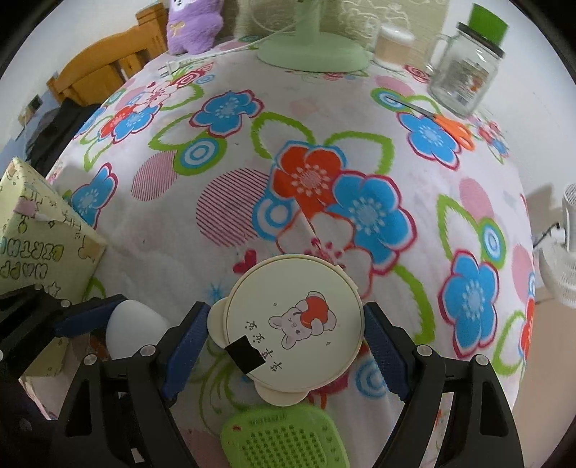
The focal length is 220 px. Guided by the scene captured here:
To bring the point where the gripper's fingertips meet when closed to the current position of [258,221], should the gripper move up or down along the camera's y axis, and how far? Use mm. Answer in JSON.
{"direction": "up", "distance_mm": 54}

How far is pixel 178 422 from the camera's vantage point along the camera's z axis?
102 mm

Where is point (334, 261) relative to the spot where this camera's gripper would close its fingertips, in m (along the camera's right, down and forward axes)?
(0.029, -0.027, 0.009)

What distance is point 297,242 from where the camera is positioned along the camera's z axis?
0.469 ft

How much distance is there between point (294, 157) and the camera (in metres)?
0.167

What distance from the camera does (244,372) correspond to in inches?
3.91

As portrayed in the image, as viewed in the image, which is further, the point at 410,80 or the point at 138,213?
the point at 410,80

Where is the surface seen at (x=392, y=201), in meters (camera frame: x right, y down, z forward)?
(0.081, -0.035, 0.153)

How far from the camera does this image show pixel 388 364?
7.6cm

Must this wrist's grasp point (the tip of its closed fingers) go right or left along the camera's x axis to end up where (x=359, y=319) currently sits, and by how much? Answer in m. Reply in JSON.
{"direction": "right", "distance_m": 0.037}

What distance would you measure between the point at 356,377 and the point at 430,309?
6.8cm

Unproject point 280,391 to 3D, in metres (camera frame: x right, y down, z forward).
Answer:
(-0.003, 0.076, 0.098)

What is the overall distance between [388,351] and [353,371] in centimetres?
5.0

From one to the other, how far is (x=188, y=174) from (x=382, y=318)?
174 mm

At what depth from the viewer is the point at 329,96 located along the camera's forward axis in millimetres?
200

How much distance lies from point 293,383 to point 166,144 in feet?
0.742

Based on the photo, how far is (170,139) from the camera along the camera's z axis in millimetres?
183

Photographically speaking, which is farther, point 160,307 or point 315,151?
point 315,151

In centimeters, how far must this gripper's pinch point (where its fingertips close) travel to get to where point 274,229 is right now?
5.1

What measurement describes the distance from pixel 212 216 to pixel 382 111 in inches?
8.09

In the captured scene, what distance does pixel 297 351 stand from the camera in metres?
0.103

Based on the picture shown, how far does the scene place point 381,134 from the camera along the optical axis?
0.179 m

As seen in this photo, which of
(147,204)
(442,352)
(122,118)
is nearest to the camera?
(442,352)

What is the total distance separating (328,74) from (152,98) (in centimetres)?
24.5

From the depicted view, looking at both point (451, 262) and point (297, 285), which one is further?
point (451, 262)

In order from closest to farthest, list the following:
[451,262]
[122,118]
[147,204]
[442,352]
1. [442,352]
2. [451,262]
3. [147,204]
4. [122,118]

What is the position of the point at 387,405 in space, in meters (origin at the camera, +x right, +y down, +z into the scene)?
(0.066, 0.103, 0.104)
